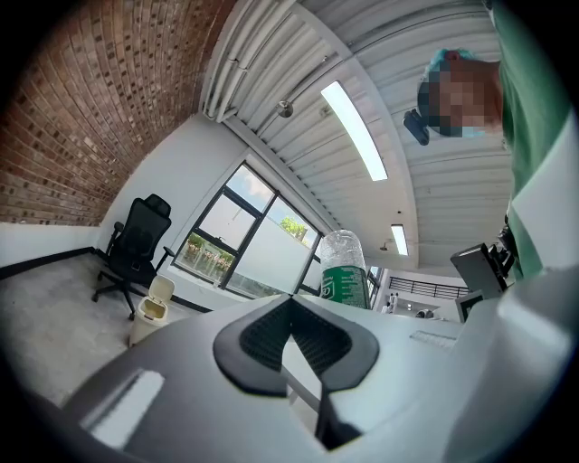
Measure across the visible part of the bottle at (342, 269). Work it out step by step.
True size ≈ 5.8 cm
Opposite edges: (321, 269), (365, 269)
Size in the image = 365 − 321 = 44 px
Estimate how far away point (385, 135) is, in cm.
122.0
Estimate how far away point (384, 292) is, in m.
6.586
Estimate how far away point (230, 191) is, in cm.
221.7
